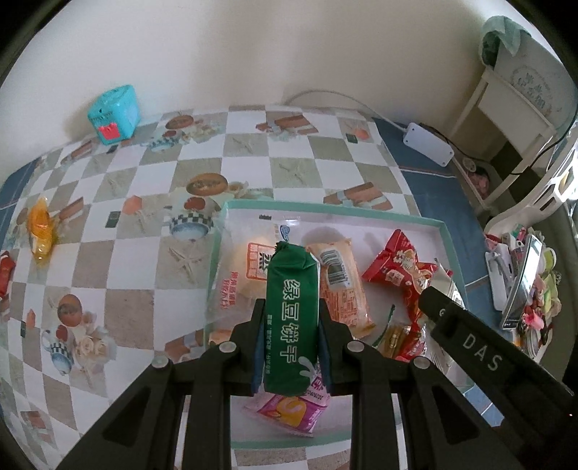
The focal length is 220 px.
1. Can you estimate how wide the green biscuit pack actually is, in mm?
24 mm
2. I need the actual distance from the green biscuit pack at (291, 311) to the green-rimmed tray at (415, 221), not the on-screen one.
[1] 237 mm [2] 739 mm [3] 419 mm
[1]
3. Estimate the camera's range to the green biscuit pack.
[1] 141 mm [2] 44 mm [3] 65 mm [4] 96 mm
[4]
